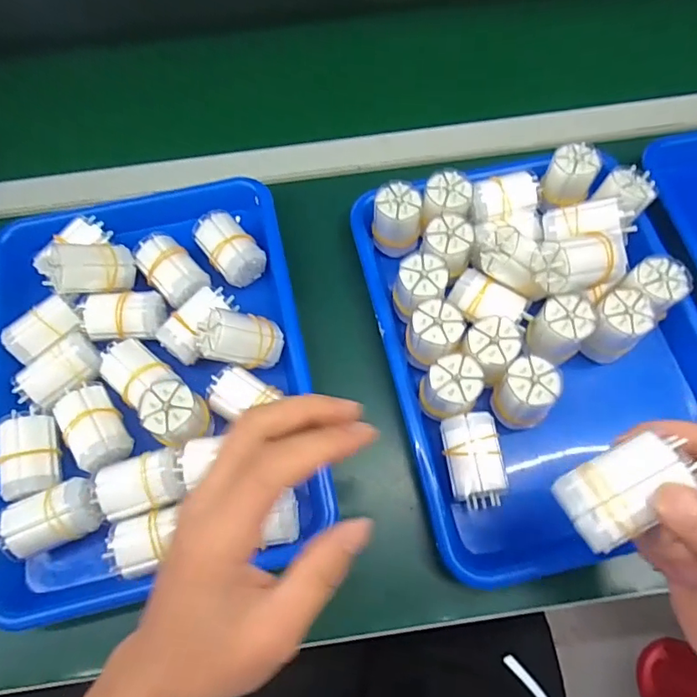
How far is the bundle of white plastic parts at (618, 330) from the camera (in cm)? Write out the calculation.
Opposite edges: (583, 355), (646, 297)
Real size ≈ 6.5 cm
Apparent size = √((646 - 583)² + (355 - 297)²) = 86 px
Focal length ≈ 520 px
Depth = focal length · real size / apparent size = 520 · 6.5 / 86 = 39.3 cm
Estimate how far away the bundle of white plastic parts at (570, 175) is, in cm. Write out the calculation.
Opposite edges: (584, 142), (553, 207)
Real size ≈ 6.2 cm
Apparent size = √((584 - 553)² + (207 - 142)²) = 72 px
Depth = focal length · real size / apparent size = 520 · 6.2 / 72 = 44.8 cm
